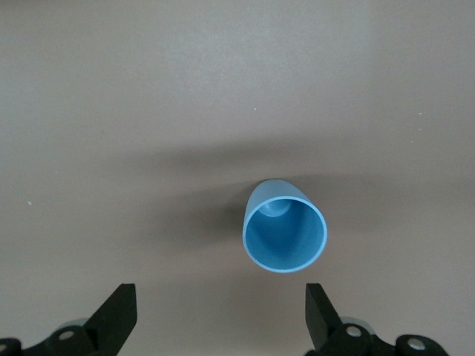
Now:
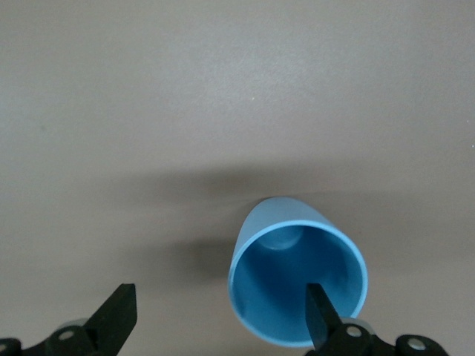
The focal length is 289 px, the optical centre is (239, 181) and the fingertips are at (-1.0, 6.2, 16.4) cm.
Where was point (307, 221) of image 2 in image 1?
[293, 197]
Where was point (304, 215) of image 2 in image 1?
[291, 193]
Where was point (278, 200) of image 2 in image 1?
[272, 182]
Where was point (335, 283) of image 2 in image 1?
[308, 237]
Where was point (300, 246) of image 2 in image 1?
[289, 213]
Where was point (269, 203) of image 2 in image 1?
[266, 184]
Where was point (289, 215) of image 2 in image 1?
[280, 192]
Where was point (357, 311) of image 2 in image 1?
[318, 254]
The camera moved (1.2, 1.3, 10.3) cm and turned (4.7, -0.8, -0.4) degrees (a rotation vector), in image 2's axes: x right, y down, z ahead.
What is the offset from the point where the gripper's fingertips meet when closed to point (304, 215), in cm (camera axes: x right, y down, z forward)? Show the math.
In image 1: (291, 193)
Lens distortion: small
Corrected for the turn = (291, 193) rotated by (-4.7, 0.8, 0.4) degrees = (295, 217)
Shift in x = 295 − 304 = -9 px, too small to triangulate
Estimated depth ≈ 17.9 cm
Right of the camera = (x − centre x) × depth ÷ focal length = (304 − 239) × 17.9 ÷ 289 = 4.0 cm
Down from the camera = (y − centre y) × depth ÷ focal length = (215 − 181) × 17.9 ÷ 289 = 2.1 cm
Offset = (right, down, depth) − fingertips = (4.0, 2.1, 17.9) − (-1.0, 6.2, 16.4) = (5.0, -4.1, 1.5) cm
Between the fingers? no
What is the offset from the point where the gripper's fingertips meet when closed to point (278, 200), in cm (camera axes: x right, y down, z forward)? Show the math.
In image 1: (272, 182)
Lens distortion: small
Corrected for the turn = (272, 182) rotated by (-4.7, 0.8, 0.4) degrees = (276, 206)
Shift in y = 206 − 200 = 6 px, too small to triangulate
Estimated depth ≈ 23.9 cm
Right of the camera = (x − centre x) × depth ÷ focal length = (278 − 239) × 23.9 ÷ 289 = 3.2 cm
Down from the camera = (y − centre y) × depth ÷ focal length = (200 − 181) × 23.9 ÷ 289 = 1.6 cm
Offset = (right, down, depth) − fingertips = (3.2, 1.6, 23.9) − (-1.0, 6.2, 16.4) = (4.2, -4.6, 7.5) cm
Between the fingers? no
